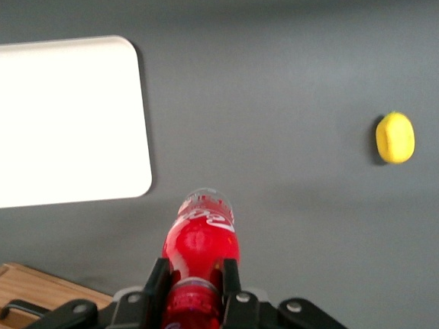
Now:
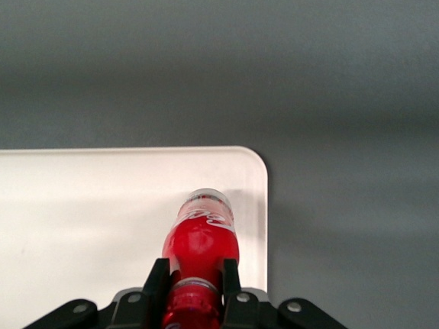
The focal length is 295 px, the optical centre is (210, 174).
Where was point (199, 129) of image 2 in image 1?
[85, 28]
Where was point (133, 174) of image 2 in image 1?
[41, 65]
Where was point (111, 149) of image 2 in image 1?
[22, 47]
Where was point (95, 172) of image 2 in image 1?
[12, 65]
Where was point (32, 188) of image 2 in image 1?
out of view
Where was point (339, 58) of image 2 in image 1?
out of view
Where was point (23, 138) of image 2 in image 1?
out of view
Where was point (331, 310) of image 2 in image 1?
[191, 150]
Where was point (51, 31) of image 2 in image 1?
out of view
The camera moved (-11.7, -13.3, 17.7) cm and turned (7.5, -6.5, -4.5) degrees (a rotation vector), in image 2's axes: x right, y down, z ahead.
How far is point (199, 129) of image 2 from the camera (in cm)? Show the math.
Same point in image 1: (85, 28)
Lens distortion: small
With the camera's turn undone = (85, 28) rotated by (-7.5, 6.5, 4.5) degrees = (137, 71)
Disparity in x = 137 - 199 = -62 px
Pixels from centre = 137 - 210 = -73 px
Depth = (focal length × move right - pixels from centre × move ahead) / disparity = (295 × (-11.7) - (-73) × 17.7) / (-62) = (-3451.5 - (-1292.1)) / (-62) = -2159.4 / (-62) = 34.8 cm
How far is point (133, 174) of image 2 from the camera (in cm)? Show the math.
Same point in image 1: (41, 65)
Lens distortion: small
With the camera's turn undone = (41, 65) rotated by (-7.5, 6.5, 4.5) degrees = (95, 101)
Disparity in y = 101 - 174 = -73 px
Pixels from centre = 101 - 174 = -73 px
Depth = (focal length × move down - pixels from centre × move ahead) / disparity = (295 × (-13.3) - (-73) × 17.7) / (-73) = (-3923.5 - (-1292.1)) / (-73) = -2631.4 / (-73) = 36.0 cm
